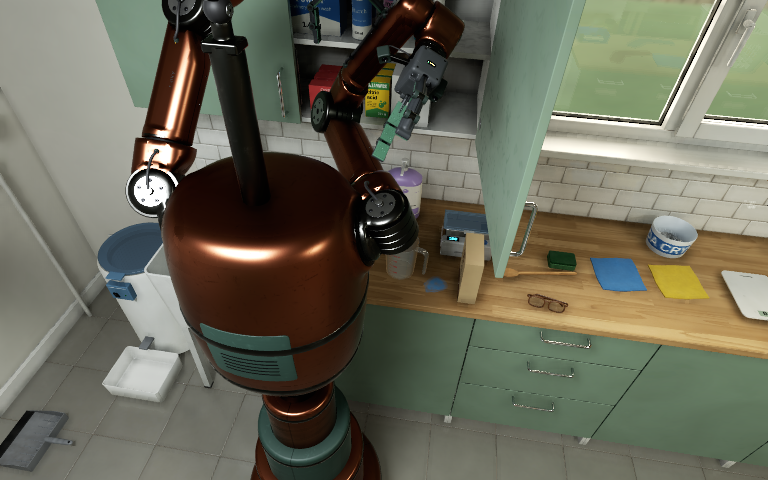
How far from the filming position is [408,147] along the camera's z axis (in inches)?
72.56

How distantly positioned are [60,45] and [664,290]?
2438 millimetres

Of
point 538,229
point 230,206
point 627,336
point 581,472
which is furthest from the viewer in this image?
point 581,472

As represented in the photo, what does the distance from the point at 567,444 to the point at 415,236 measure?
1.711m

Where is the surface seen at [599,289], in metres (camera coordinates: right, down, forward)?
(0.768, 0.176, 1.643)

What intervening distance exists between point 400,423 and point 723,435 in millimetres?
1328

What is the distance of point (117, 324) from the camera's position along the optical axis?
2.538 m

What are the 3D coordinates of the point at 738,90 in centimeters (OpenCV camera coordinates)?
(241.0, -101.6, 313.4)

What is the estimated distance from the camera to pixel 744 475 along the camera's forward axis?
2.038 metres

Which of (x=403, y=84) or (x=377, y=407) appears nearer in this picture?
(x=403, y=84)

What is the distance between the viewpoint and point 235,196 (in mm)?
856

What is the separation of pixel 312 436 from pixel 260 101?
103.8 cm

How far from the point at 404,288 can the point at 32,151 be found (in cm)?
188.4

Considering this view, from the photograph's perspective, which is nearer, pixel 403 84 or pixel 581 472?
pixel 403 84

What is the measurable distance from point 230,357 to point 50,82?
169.9 cm

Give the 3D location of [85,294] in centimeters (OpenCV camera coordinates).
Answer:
(-167.4, 30.6, 258.5)

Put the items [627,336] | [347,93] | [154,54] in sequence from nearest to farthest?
1. [347,93]
2. [154,54]
3. [627,336]

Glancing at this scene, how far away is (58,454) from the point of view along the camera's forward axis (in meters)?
2.027

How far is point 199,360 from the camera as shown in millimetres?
2106

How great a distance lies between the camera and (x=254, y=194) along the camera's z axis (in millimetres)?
819

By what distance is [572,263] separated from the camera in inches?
66.51

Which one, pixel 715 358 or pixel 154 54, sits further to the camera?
pixel 715 358

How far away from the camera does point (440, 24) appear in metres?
0.861
